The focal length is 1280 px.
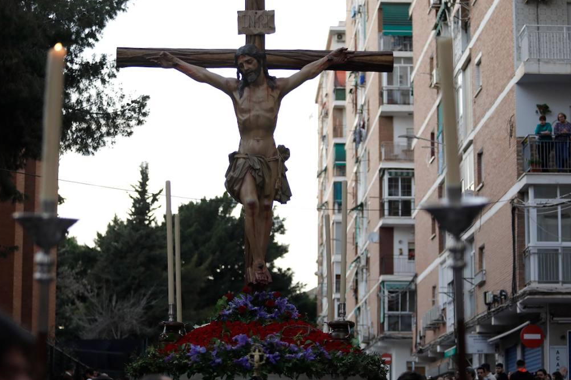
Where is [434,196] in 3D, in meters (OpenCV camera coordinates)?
(5.38, 0.25, 46.29)

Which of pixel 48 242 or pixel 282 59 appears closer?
pixel 48 242

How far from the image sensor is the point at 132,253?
6655 cm

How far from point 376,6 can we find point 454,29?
17.9 meters

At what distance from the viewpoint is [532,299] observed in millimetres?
32664

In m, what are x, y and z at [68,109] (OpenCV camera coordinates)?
(-3.77, -1.40, 22.12)

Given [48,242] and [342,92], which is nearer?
[48,242]

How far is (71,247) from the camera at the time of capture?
7235 cm

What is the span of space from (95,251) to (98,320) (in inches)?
329

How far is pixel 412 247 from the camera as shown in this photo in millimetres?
59224

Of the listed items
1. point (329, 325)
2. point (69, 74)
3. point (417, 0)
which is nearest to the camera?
point (329, 325)

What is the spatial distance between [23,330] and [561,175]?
30.6m

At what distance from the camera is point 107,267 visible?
66335mm

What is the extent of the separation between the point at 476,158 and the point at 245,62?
2689cm

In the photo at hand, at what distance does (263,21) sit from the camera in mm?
13208

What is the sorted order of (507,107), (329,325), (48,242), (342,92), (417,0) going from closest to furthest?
(48,242)
(329,325)
(507,107)
(417,0)
(342,92)

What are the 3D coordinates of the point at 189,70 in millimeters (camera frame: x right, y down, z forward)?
(-995, -1237, 13224)

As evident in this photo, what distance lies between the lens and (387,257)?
59.3 metres

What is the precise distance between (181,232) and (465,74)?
27.1 meters

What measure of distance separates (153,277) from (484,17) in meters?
32.6

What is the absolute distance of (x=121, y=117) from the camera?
898 inches

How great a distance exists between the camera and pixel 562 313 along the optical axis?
110ft

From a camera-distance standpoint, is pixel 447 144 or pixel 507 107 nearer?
pixel 447 144
